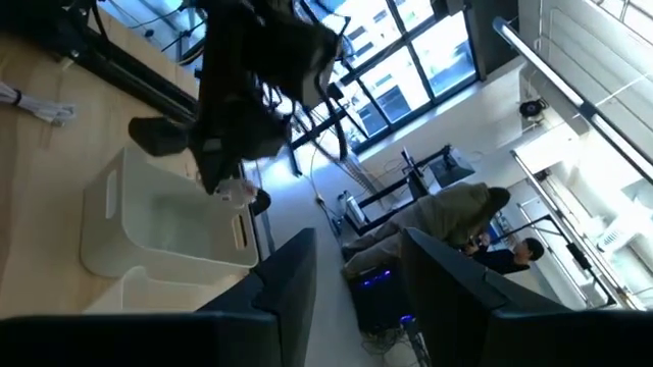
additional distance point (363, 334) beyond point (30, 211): 8.0 feet
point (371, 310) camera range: 9.2 feet
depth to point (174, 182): 1.5 feet
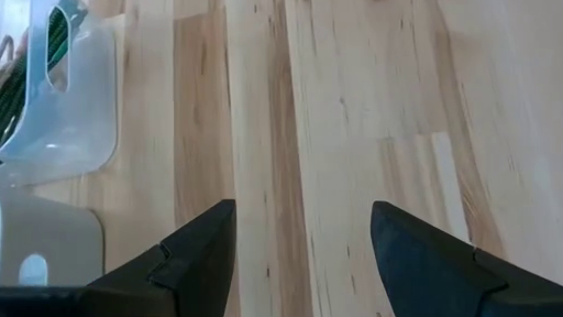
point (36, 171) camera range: 0.8 feet
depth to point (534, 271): 0.6 feet
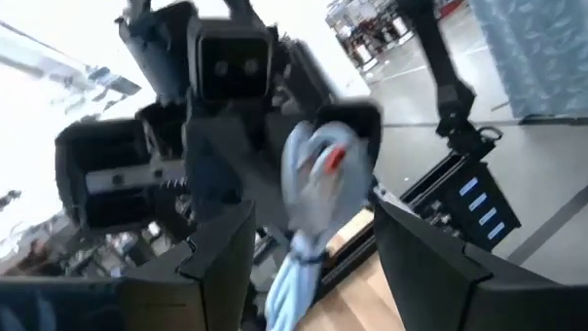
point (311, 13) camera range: 15.8 feet
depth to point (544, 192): 5.6 feet
